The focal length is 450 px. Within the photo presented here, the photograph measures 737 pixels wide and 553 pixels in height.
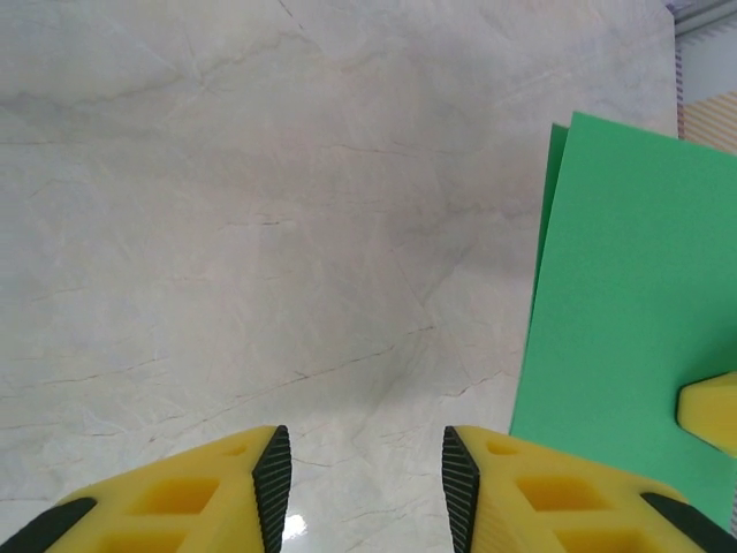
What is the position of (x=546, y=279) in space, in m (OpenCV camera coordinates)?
(0.065, 0.000, 0.159)

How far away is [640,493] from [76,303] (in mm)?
187

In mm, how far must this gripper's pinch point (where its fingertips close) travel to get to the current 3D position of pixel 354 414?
164

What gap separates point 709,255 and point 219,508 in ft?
0.612

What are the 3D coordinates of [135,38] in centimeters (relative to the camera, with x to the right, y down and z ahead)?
(-9.6, -10.2, 19.0)

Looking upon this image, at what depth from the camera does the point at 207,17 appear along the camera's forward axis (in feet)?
0.689

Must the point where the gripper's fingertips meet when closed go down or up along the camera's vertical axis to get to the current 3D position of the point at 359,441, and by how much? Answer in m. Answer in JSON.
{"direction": "down", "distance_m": 0.056}

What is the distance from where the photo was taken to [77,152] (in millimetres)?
175

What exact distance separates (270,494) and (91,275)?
5.51 inches

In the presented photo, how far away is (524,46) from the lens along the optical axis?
0.378 m

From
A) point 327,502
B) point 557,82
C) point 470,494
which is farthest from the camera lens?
point 557,82

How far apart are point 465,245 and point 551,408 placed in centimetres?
17.1

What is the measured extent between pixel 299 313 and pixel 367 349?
49mm

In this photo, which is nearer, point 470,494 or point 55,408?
point 470,494

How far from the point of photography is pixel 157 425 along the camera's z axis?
188 millimetres

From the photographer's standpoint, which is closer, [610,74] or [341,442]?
[341,442]

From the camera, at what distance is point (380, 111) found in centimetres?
27.4

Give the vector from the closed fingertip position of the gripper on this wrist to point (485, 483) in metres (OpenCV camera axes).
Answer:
(0.017, -0.005, -0.027)

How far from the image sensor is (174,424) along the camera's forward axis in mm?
193

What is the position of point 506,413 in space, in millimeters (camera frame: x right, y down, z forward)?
(108, 101, 337)

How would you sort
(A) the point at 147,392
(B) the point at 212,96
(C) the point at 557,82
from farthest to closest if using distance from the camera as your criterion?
(C) the point at 557,82
(B) the point at 212,96
(A) the point at 147,392

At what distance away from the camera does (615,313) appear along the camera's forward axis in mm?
163

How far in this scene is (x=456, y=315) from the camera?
30.8 centimetres

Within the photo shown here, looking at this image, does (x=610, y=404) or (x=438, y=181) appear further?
(x=438, y=181)

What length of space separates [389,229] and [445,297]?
64mm

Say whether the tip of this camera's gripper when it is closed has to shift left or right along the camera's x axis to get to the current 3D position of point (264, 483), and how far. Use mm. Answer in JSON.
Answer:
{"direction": "left", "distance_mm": 17}

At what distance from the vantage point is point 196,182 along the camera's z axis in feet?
0.669
